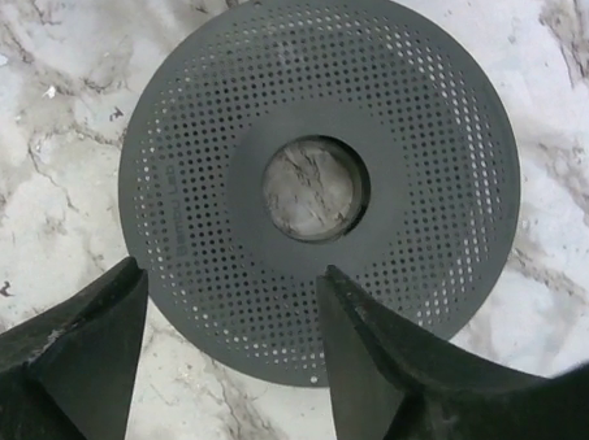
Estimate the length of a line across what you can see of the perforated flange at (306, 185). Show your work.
True size ~ 19.8 cm
Endpoints: (130, 251), (504, 112)
Size in pixels = sqrt((504 - 130)**2 + (251 - 112)**2) = 399 px
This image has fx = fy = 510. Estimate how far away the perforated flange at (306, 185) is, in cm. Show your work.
Distance = focal length * true size / size in pixels = 510 * 19.8 / 399 = 25.3 cm
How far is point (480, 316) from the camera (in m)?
0.316
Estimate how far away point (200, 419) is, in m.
0.328
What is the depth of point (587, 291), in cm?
31.2
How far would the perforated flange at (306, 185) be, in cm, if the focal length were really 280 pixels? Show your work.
Distance = focal length * true size / size in pixels = 280 * 19.8 / 399 = 13.9 cm
